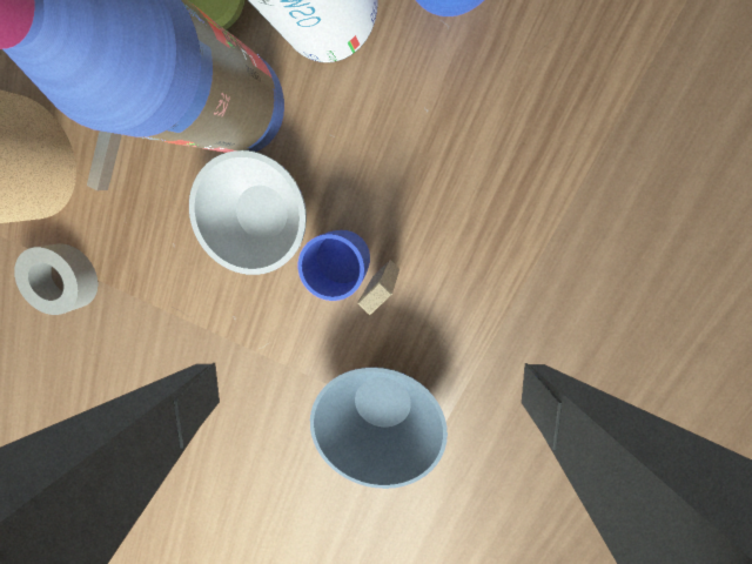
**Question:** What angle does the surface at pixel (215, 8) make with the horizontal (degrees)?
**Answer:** 0

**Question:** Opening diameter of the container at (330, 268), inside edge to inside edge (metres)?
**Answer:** 0.040

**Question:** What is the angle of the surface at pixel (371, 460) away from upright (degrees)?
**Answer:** 34

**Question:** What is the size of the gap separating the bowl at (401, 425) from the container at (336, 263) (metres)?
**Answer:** 0.051

